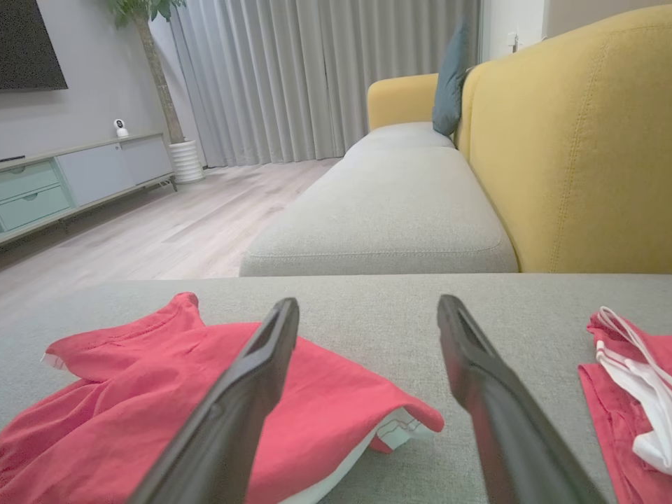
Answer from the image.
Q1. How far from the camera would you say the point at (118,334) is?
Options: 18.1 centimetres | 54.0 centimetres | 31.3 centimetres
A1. 31.3 centimetres

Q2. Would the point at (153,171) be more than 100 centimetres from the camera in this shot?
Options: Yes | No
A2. Yes

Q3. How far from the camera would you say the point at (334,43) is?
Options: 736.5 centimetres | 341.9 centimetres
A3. 341.9 centimetres

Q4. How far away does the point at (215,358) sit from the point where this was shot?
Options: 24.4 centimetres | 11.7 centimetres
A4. 24.4 centimetres

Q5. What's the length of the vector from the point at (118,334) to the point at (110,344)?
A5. 1.0 centimetres

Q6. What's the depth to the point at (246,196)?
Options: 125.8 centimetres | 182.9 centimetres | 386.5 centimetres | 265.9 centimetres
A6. 265.9 centimetres

